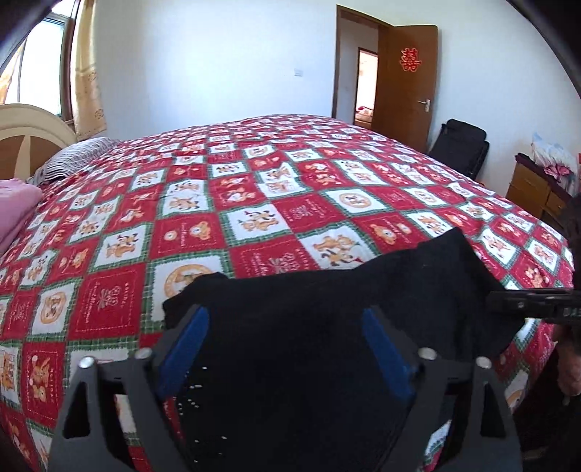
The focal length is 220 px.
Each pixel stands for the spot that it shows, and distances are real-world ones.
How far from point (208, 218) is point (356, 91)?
474.7cm

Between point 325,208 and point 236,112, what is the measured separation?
2.15 m

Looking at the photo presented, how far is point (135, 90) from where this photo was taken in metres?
1.38

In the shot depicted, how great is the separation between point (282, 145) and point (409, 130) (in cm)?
239.9

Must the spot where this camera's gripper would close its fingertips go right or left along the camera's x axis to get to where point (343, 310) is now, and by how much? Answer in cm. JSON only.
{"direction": "right", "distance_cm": 4.7}

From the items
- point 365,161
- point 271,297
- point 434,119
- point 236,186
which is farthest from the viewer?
point 434,119

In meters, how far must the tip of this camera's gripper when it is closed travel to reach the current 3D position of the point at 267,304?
0.04

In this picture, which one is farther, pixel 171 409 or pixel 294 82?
pixel 294 82

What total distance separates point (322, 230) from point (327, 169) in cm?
23.2

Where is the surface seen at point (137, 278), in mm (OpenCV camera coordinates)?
(-155, 33, 198)

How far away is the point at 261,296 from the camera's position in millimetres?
179

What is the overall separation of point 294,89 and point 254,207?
2309mm

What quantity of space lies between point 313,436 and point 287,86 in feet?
8.44

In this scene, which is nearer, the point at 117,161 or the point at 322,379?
the point at 322,379

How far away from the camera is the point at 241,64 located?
162.0cm

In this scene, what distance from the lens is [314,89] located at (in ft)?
6.56

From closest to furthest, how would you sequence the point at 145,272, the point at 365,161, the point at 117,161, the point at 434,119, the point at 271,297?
1. the point at 271,297
2. the point at 145,272
3. the point at 365,161
4. the point at 117,161
5. the point at 434,119

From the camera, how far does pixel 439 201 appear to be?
386 mm

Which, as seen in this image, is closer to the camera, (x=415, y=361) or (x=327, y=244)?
(x=415, y=361)

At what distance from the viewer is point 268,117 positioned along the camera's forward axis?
4.234 feet

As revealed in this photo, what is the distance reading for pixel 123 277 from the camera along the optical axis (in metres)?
0.20

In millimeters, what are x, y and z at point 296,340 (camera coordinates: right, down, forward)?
(9, 66, 149)

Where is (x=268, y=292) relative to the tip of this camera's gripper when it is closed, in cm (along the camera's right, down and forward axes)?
(-1.2, 0.2, 5.1)

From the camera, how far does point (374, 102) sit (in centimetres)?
244.1

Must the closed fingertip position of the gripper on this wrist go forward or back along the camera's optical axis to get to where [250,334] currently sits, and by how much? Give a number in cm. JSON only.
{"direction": "forward", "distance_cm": 2.1}

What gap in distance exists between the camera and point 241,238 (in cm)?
26.9

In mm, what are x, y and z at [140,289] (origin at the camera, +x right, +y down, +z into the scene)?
(-144, 42, 188)
